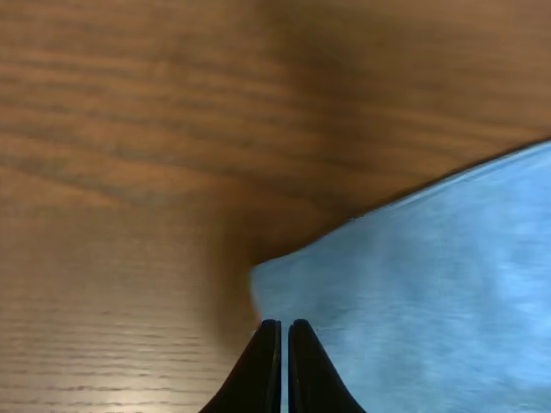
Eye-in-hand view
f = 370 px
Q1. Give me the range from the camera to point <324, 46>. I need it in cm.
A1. 17.7 centimeters

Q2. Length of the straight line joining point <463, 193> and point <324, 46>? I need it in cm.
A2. 9.5 centimeters

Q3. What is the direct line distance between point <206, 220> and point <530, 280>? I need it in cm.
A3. 15.1 centimeters

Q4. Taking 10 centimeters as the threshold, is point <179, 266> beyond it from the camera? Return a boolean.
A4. true

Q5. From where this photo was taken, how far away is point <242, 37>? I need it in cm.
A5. 17.4 centimeters

